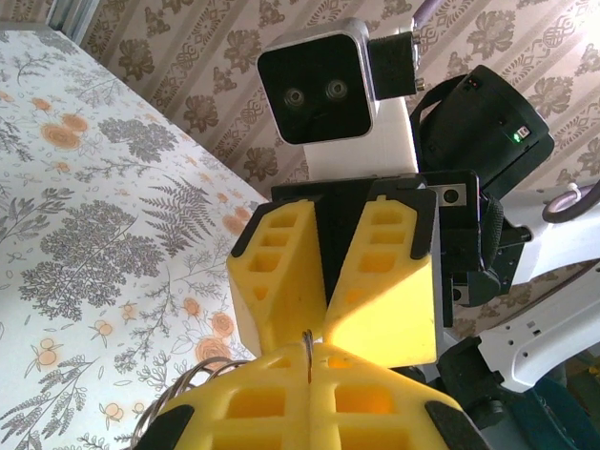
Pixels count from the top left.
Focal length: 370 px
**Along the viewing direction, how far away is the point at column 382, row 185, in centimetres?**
15.1 centimetres

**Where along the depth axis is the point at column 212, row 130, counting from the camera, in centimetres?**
68.9 centimetres

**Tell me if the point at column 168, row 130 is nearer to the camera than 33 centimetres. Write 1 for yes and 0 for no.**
0

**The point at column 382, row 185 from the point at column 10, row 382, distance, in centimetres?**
27.3 centimetres

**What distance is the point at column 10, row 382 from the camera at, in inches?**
9.7 inches

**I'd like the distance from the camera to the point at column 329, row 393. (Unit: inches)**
2.6 inches

